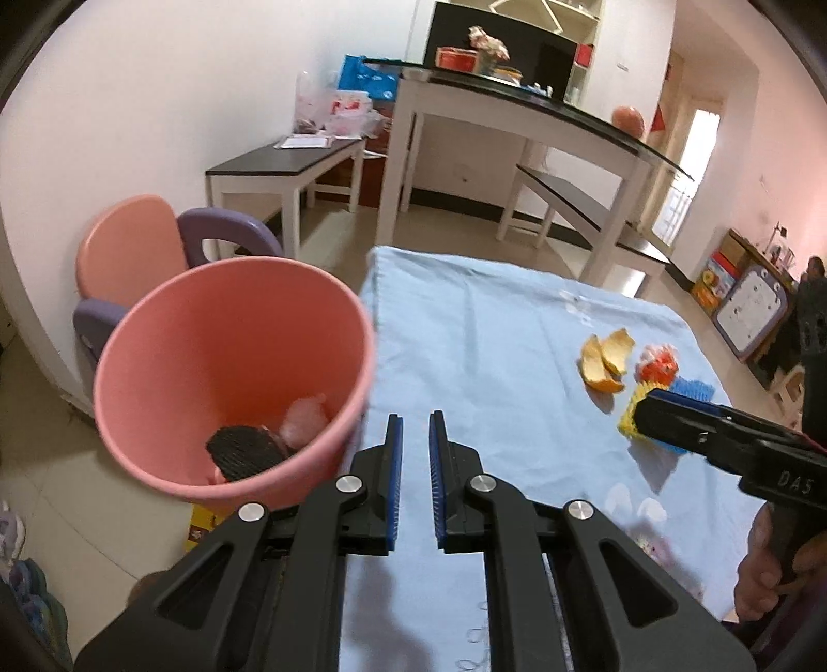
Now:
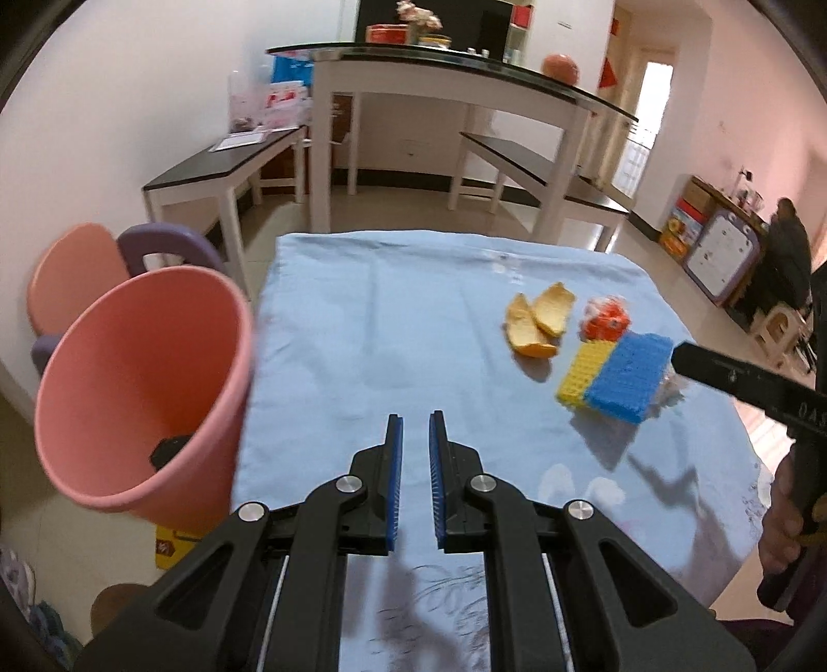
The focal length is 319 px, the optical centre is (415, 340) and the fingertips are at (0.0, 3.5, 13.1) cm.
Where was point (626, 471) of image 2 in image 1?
[668, 494]
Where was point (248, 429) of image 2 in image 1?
[368, 430]
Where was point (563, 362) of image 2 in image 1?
[623, 398]
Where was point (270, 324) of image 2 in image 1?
[377, 332]
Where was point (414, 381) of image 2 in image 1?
[510, 402]
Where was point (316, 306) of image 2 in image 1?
[420, 321]
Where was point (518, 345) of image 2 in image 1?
[592, 380]
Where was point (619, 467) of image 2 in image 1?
[663, 490]
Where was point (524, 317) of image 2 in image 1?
[596, 356]
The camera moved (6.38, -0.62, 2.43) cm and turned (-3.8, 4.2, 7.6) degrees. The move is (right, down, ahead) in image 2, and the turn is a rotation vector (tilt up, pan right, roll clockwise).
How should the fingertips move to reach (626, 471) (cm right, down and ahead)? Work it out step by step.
Same point in image 1: (668, 494)
Lens distortion: too large to triangulate
Depth ~ 19.0 cm
Right of the camera ~ 16.2 cm
Down from the camera ~ 10.0 cm
Offset = (right, down, depth) - fingertips = (16.2, 10.0, 19.0) - (0.0, 3.5, 13.1) = (16.2, 6.5, 5.9) cm
If I closed now, would that point be between the fingertips? no
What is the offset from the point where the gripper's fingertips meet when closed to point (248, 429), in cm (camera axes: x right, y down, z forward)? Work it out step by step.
Same point in image 1: (368, 430)
Lens distortion: too large to triangulate
Depth ~ 16.8 cm
Right of the camera ~ -10.0 cm
Down from the camera ~ 5.4 cm
Offset = (right, down, depth) - fingertips = (-10.0, 5.4, 16.8) - (0.0, 3.5, 13.1) = (-10.0, 1.9, 3.7) cm
If I closed now, would that point be between the fingertips? no
